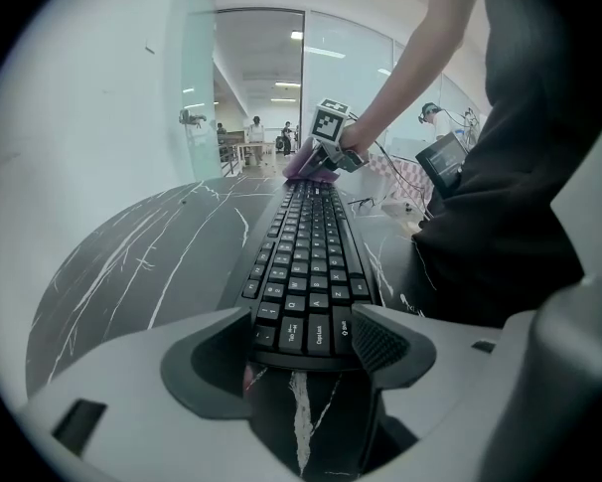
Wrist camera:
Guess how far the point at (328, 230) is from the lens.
20.1 centimeters
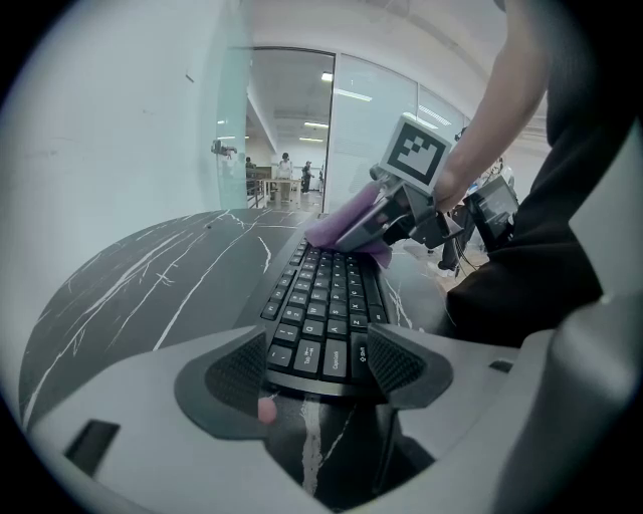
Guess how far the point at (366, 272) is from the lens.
19.0 centimeters
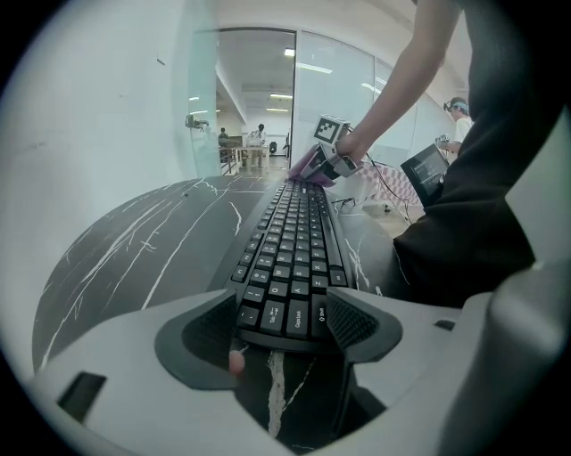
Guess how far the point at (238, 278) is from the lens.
11.6 centimeters
